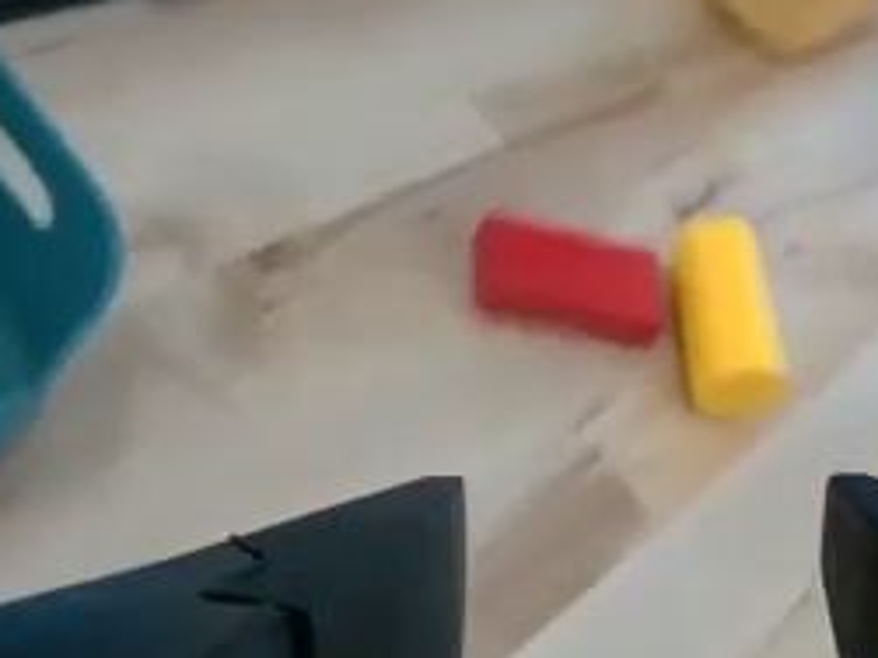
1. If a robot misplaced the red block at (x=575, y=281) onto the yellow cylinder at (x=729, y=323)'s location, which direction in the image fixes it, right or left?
left
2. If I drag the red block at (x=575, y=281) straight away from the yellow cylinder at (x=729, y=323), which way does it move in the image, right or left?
left
